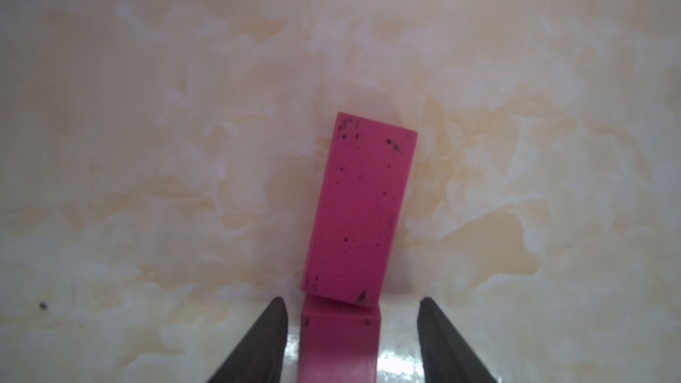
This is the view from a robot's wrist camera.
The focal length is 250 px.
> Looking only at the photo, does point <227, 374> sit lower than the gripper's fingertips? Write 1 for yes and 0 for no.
1
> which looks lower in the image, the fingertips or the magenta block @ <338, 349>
the magenta block @ <338, 349>
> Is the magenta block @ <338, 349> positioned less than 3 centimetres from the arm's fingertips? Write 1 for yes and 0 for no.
1
